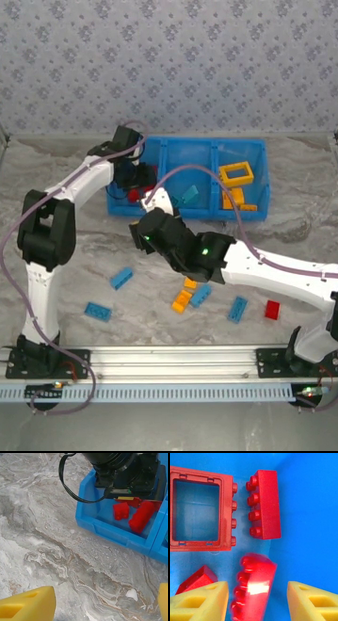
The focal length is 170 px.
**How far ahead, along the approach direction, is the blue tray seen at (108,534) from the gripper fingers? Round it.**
9 inches

